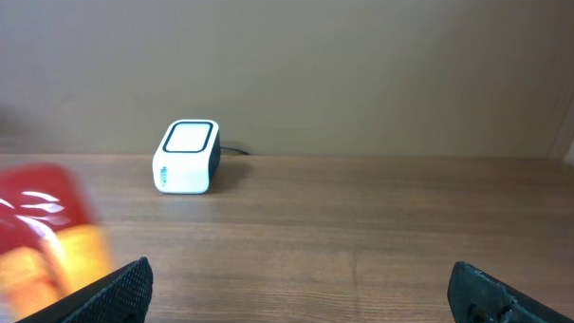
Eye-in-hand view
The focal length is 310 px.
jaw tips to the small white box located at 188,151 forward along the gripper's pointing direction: 15.1 in.
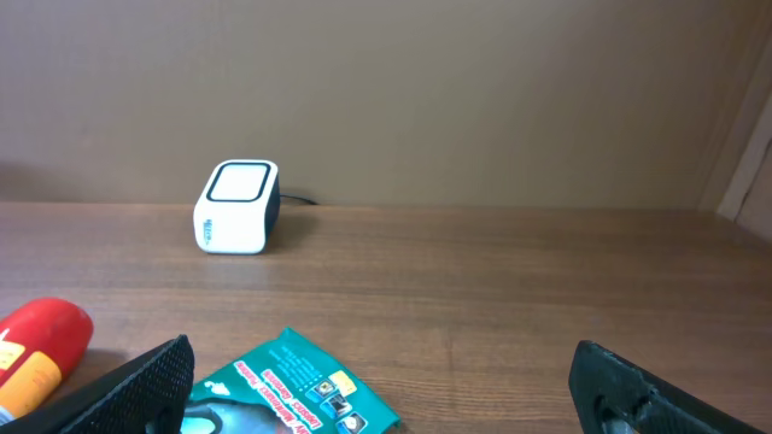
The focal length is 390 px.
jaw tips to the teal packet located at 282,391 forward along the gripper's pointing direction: 5.2 in.
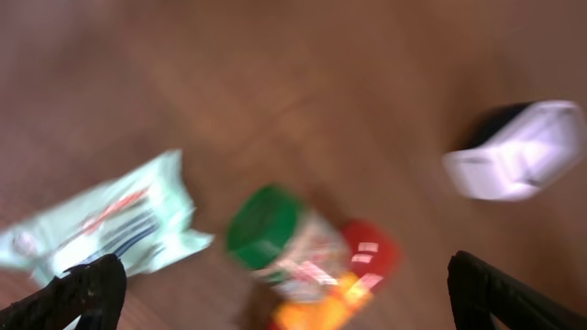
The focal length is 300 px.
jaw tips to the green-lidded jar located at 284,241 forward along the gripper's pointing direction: 3.5 in.
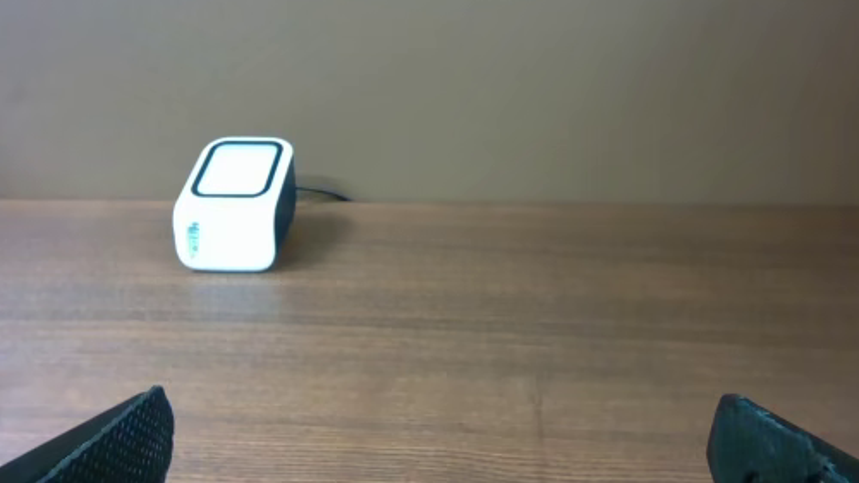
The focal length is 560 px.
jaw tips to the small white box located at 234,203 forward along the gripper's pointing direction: 14.6 in.
